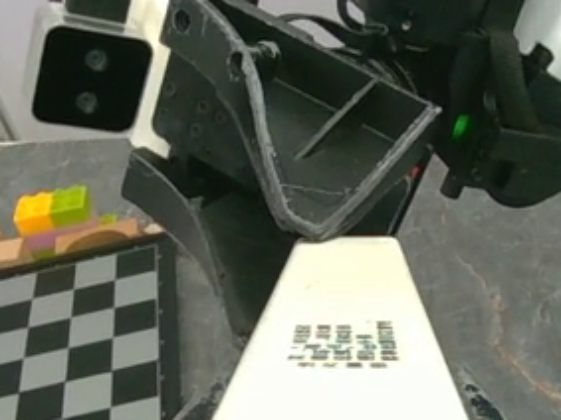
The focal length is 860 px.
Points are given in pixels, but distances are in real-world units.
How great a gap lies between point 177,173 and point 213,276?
0.056 meters

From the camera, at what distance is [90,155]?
0.948m

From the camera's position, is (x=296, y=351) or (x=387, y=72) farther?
(x=387, y=72)

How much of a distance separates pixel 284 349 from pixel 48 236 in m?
0.705

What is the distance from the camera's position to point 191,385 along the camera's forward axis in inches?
25.51

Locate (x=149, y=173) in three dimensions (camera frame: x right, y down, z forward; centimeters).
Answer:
(-4.7, -1.3, 31.9)

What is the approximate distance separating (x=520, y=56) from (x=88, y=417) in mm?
403

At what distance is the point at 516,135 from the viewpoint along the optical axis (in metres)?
0.372

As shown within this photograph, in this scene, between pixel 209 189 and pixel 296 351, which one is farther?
pixel 209 189

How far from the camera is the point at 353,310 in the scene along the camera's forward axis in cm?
14.3

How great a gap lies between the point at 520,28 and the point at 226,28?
0.166m

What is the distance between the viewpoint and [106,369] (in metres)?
0.653

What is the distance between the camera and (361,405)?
9.7cm

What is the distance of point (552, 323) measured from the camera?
2.043 feet

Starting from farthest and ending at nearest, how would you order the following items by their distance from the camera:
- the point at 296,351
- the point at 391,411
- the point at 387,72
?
1. the point at 387,72
2. the point at 296,351
3. the point at 391,411

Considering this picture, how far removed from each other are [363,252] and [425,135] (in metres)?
0.085

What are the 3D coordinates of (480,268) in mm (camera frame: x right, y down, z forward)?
(164, 48, 686)

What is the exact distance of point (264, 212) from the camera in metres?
0.301

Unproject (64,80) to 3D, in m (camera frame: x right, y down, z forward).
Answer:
(-0.081, -0.049, 0.339)

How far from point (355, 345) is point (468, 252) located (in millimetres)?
600

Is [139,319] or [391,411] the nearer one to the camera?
[391,411]

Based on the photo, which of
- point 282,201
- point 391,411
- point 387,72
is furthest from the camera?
point 387,72

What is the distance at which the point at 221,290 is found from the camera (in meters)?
0.264
